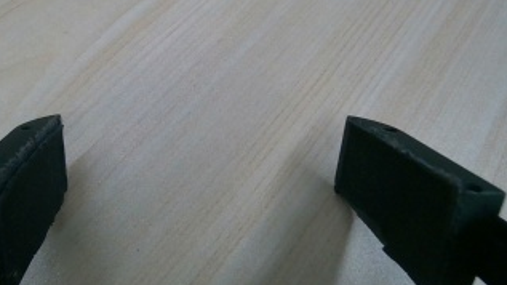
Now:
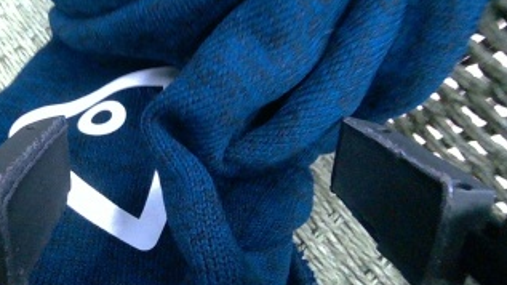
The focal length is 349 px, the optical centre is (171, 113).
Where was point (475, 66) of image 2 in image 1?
out of view
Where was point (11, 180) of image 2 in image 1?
on the gripper
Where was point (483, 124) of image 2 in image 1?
out of view
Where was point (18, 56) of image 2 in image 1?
out of view
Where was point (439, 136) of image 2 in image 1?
out of view
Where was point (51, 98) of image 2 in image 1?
out of view
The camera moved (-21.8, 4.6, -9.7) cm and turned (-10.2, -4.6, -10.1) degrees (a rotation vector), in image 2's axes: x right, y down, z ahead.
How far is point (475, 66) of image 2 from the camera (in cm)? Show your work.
Match in image 1: out of view, so can't triangulate
Estimated depth ≈ 11.4 cm
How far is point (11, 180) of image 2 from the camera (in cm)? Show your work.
Match in image 1: it moves with the camera, so can't triangulate
Estimated depth ≈ 6.7 cm
